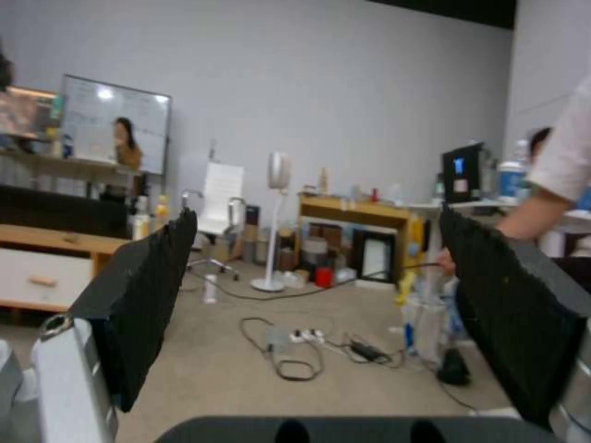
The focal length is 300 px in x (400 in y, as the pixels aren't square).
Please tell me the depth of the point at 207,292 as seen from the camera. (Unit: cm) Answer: 229.8
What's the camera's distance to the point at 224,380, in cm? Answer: 135.7
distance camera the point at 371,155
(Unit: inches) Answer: 183.0
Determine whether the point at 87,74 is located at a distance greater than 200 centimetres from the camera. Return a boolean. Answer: True
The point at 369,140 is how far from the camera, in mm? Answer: 4643
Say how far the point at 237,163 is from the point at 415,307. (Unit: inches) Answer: 128.2
